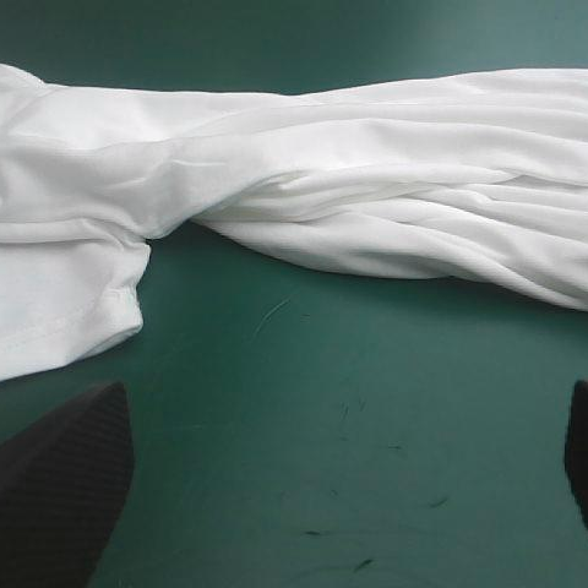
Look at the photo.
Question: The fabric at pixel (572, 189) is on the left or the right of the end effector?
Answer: Right

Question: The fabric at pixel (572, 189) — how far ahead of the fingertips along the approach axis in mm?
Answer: 213 mm

